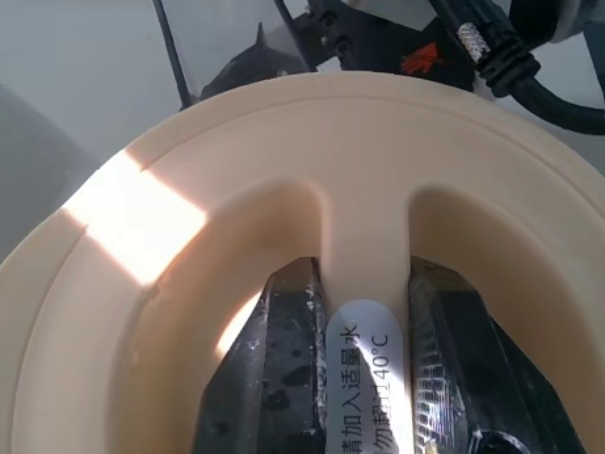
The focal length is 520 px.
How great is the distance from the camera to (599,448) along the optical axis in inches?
3.25

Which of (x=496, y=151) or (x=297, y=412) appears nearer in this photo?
(x=297, y=412)

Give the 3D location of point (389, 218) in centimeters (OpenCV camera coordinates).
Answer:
(1.6, -0.1, 9.5)

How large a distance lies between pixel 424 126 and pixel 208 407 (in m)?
0.069

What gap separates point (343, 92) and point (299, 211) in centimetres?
2.7

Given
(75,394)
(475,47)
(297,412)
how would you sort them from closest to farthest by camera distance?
(297,412)
(75,394)
(475,47)

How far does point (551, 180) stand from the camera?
0.334 ft

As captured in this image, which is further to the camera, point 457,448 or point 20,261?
point 20,261

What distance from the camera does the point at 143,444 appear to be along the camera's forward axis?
3.50 inches

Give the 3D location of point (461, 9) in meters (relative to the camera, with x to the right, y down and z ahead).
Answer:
(0.036, -0.049, 0.117)

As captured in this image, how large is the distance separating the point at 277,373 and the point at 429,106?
0.067 m

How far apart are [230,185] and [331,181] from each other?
1.9 centimetres

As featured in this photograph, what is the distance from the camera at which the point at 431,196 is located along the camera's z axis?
0.329 ft

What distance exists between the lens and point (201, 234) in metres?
0.096

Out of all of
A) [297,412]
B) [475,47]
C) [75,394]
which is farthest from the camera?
[475,47]

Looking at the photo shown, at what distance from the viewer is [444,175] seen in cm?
10.1

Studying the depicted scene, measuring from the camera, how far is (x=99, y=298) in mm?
91

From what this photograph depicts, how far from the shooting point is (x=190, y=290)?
10.0 centimetres

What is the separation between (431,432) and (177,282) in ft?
0.169

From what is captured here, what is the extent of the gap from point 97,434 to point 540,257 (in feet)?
0.273

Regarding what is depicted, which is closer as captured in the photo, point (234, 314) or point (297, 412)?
point (297, 412)

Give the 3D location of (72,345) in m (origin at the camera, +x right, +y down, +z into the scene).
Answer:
(-0.039, 0.020, 0.087)

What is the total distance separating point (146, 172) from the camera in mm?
101
